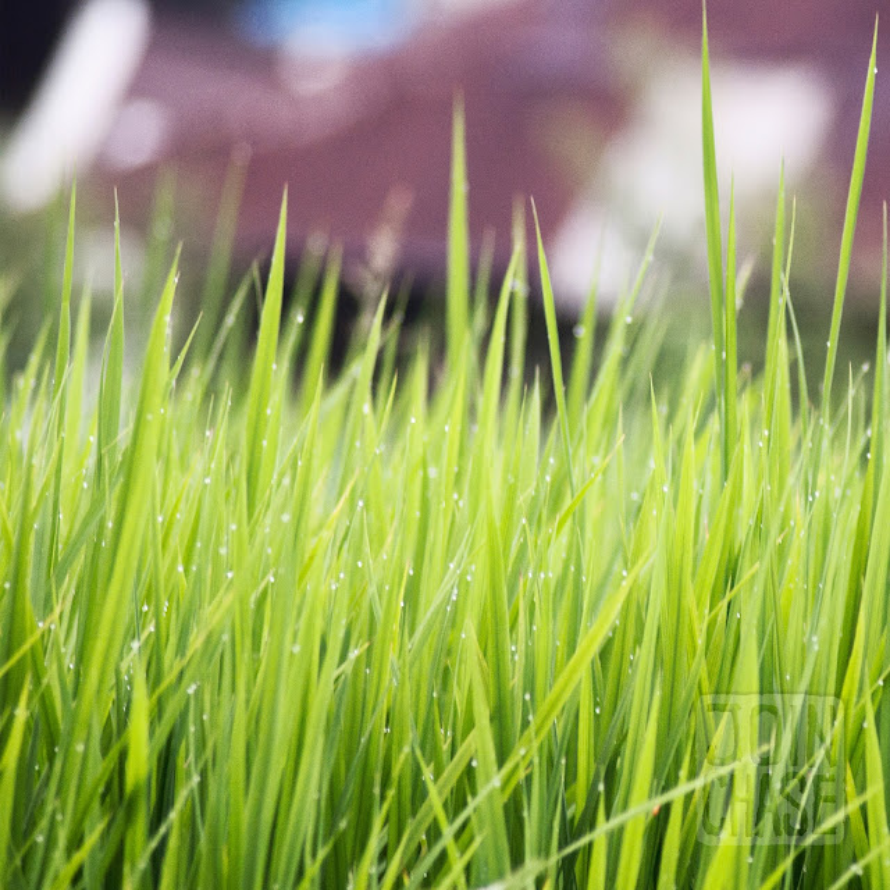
Relative to the camera, the yellow-green grass blade at (x=850, y=231) sits at a depth of 660 millimetres.
The straight-line distance between the surface at (x=385, y=744) and the yellow-green grass blade at (x=850, y=231) is 281 millimetres.
The camera is separated from the surface at (x=422, y=527) by 688 millimetres.
From the viewpoint of this photo, the surface at (x=385, y=744) is 633 millimetres away.
distance from the surface at (x=422, y=527) to the surface at (x=807, y=698) is roughly 175 millimetres
